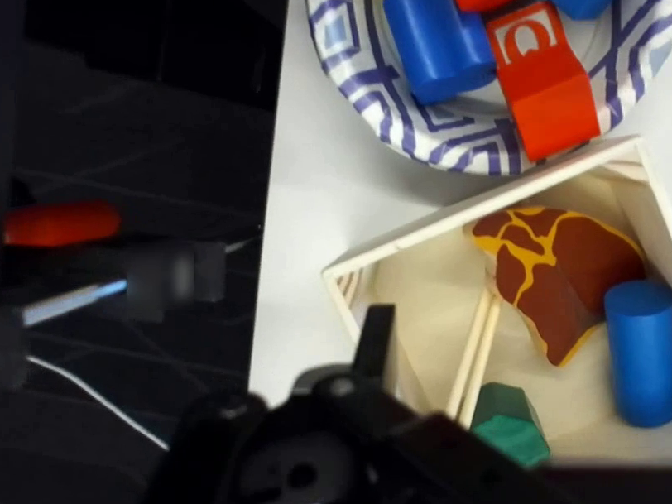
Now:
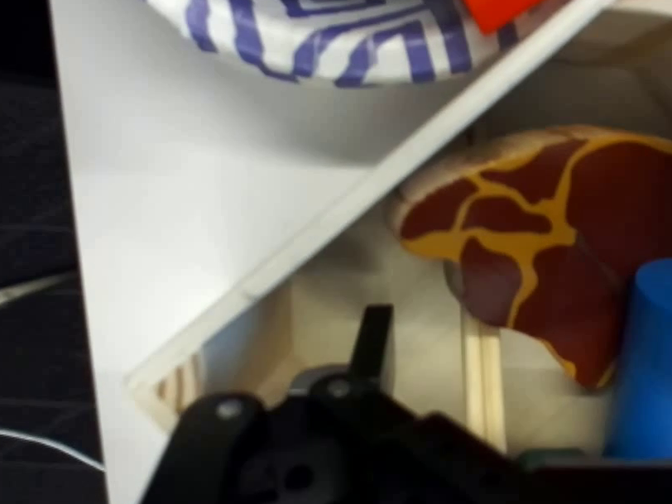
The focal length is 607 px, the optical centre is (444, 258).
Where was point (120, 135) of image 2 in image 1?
[305, 167]
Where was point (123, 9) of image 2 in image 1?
[322, 98]
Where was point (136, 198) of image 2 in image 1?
[307, 205]
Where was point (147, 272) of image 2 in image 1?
[304, 249]
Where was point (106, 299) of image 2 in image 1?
[276, 261]
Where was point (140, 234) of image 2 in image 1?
[304, 226]
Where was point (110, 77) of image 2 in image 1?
[306, 134]
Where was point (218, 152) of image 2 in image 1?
[360, 186]
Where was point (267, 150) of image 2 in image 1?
[389, 189]
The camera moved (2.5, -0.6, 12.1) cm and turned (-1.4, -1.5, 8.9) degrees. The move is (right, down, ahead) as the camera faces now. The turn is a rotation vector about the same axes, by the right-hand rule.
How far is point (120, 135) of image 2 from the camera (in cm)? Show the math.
Same point in image 1: (305, 167)
Lens distortion: small
Corrected for the turn = (305, 167) rotated by (1.4, 1.5, -8.9) degrees = (308, 174)
Parallax in x = 308 - 120 = 188 px
Pixels from centre = 308 - 444 = -136 px
Depth = (focal length * move right - pixels from centre * move ahead) / parallax = (607 * 2.5 - (-136) * 12.1) / 188 = (1517.5 - (-1645.6)) / 188 = 3163.1 / 188 = 16.8 cm
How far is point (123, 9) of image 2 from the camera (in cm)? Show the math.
Same point in image 1: (322, 98)
Lens distortion: small
Corrected for the turn = (322, 98) rotated by (1.4, 1.5, -8.9) degrees = (313, 103)
Parallax in x = 313 - 123 = 190 px
Pixels from centre = 313 - 444 = -131 px
Depth = (focal length * move right - pixels from centre * move ahead) / parallax = (607 * 2.5 - (-131) * 12.1) / 190 = (1517.5 - (-1585.1)) / 190 = 3102.6 / 190 = 16.3 cm
